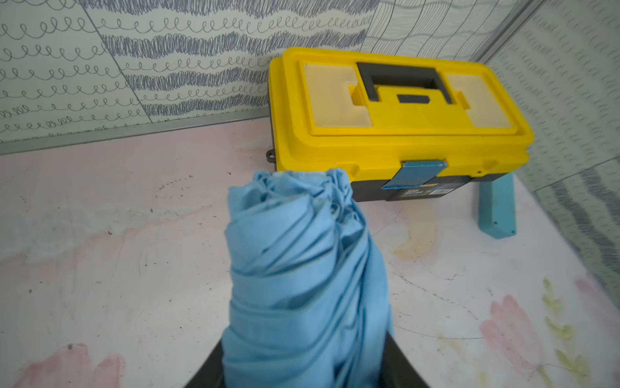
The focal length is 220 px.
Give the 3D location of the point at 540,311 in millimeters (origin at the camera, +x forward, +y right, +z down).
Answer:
(385, 416, 204)

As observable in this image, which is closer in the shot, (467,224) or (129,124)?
(129,124)

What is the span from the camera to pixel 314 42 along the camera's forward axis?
39.2 centimetres

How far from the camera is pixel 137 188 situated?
347mm

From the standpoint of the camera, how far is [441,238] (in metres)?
0.411

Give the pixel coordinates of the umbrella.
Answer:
[302, 268]

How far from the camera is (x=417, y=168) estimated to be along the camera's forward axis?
268mm

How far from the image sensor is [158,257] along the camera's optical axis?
313 mm

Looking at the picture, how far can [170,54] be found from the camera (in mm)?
329

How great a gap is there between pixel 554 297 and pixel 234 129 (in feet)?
2.198

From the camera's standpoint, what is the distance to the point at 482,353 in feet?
1.112

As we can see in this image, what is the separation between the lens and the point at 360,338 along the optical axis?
0.199ft

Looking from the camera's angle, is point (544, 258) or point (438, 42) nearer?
point (544, 258)

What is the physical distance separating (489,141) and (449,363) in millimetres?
305

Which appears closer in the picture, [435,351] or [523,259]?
[435,351]

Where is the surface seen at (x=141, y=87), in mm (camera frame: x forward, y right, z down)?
(356, -268, -156)

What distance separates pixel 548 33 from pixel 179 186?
0.816 metres

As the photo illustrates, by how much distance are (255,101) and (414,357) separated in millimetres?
503
